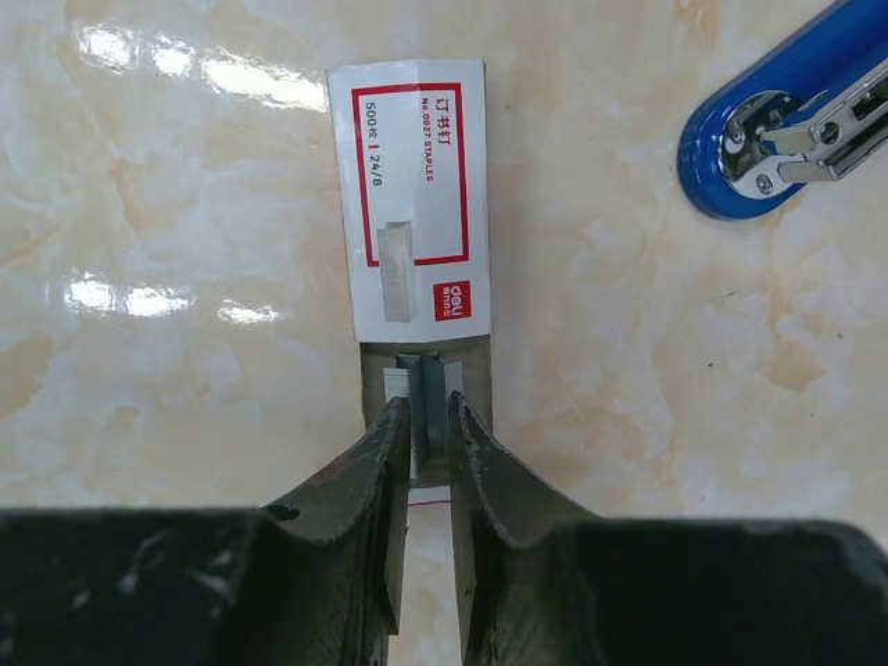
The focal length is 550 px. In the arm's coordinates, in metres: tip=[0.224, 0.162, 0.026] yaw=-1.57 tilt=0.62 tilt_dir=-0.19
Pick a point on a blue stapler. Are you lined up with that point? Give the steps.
Blue stapler: at (799, 118)
Spot straight below the gripper: (428, 406)
Error right in the picture ≈ 0.091 m
Error up in the picture ≈ 0.077 m
Picture right, in the arm's axes = (cos(yaw), sin(yaw)) = (cos(-1.57), sin(-1.57)) = (0.001, -1.000)
Picture up, in the arm's axes = (-sin(yaw), cos(yaw)) = (1.000, 0.001)
Move = error right * picture right + error up * picture up = 0.091 * (0.001, -1.000) + 0.077 * (1.000, 0.001) = (0.077, -0.091) m
Goal = tip + move = (0.224, 0.162) + (0.077, -0.091) = (0.301, 0.071) m
Length of the move = sqrt(0.077^2 + (-0.091)^2) = 0.119 m
Lined up (within 0.02 m)? 0.119 >= 0.02, so no
